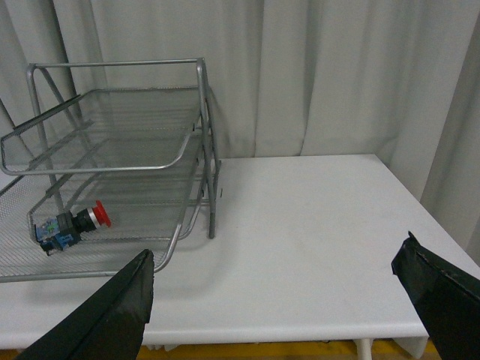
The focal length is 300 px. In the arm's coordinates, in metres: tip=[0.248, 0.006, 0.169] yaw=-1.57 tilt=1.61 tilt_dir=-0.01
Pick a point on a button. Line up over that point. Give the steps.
Button: at (71, 226)
Going straight down, the gripper lands: below the picture
Gap right in the picture: about -0.218 m
Gap up in the picture: about 0.218 m
Picture right, in the arm's axes = (cos(yaw), sin(yaw)) = (cos(-1.57), sin(-1.57)) = (0.001, -1.000)
Picture up, in the arm's axes = (-sin(yaw), cos(yaw)) = (1.000, 0.001)
Move = gap right * picture right + gap up * picture up = -0.218 * (0.001, -1.000) + 0.218 * (1.000, 0.001) = (0.218, 0.218) m
Target = tip + move = (0.248, 0.006) + (0.218, 0.218) = (0.466, 0.224) m
Length of the move = sqrt(0.218^2 + 0.218^2) = 0.308 m
Lined up to begin with (within 0.02 m)? 0.308 >= 0.02, so no
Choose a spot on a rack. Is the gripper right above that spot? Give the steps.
Rack: at (204, 150)
Going straight down, the gripper lands: below the picture
Gap right in the picture: about -0.071 m
Gap up in the picture: about 0.386 m
Picture right, in the arm's axes = (cos(yaw), sin(yaw)) = (cos(-1.57), sin(-1.57)) = (0.001, -1.000)
Picture up, in the arm's axes = (-sin(yaw), cos(yaw)) = (1.000, 0.001)
Move = gap right * picture right + gap up * picture up = -0.071 * (0.001, -1.000) + 0.386 * (1.000, 0.001) = (0.386, 0.071) m
Target = tip + move = (0.248, 0.006) + (0.386, 0.071) = (0.634, 0.077) m
Length of the move = sqrt(0.386^2 + 0.071^2) = 0.392 m
Lined up (within 0.02 m)? 0.392 >= 0.02, so no
